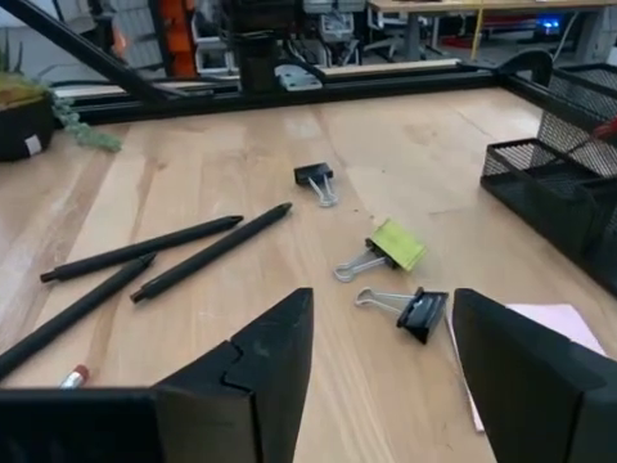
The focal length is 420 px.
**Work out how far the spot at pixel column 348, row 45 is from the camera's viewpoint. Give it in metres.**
2.074

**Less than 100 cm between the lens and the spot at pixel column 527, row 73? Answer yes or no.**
yes

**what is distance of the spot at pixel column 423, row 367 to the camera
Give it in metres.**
0.220

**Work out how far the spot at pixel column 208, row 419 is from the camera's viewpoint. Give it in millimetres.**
45

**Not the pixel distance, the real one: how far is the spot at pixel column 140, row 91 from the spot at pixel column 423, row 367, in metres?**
0.497

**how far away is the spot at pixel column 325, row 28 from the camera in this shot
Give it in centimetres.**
201.4

